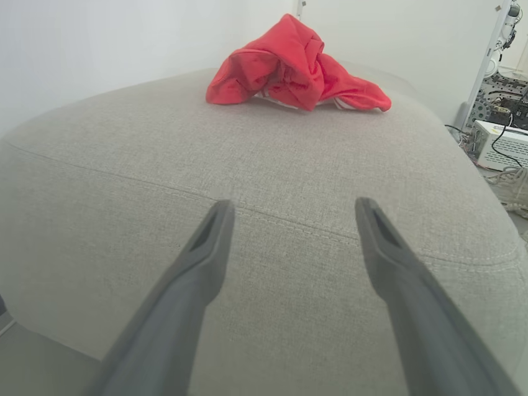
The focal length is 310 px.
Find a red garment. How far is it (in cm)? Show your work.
Location: (281, 67)
Endpoints: (297, 107), (304, 25)
Apparent size = sqrt((304 - 297)**2 + (107 - 25)**2) = 82 px
True size ~ 9.3 cm
Distance = focal length * true size / apparent size = 310 * 9.3 / 82 = 35.2 cm
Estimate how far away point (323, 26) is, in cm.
150.1
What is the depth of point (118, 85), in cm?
59.2
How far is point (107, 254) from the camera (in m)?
0.248
